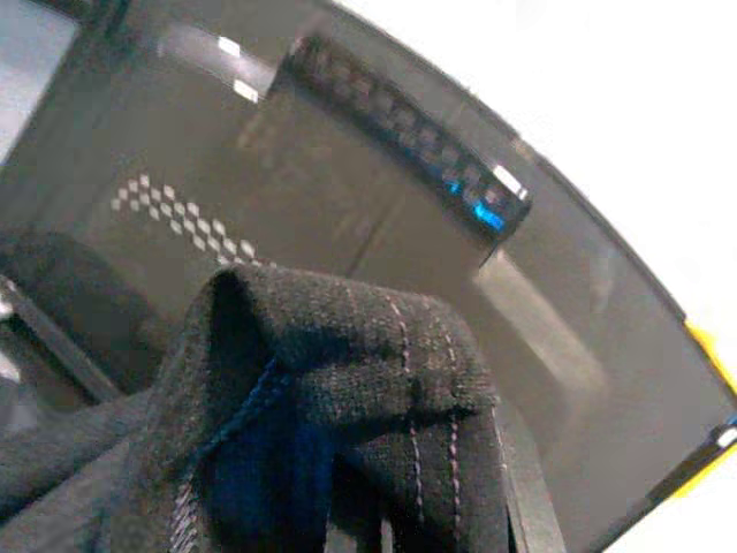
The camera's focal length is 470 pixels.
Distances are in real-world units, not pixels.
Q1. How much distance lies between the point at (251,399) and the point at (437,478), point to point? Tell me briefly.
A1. Roughly 3.0 centimeters.

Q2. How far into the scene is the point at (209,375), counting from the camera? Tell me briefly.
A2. Estimated at 7.2 centimeters.

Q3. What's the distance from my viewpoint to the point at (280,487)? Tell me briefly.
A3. About 7.6 centimeters from the camera.

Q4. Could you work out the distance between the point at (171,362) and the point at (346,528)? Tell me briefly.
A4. Close to 3.6 centimeters.

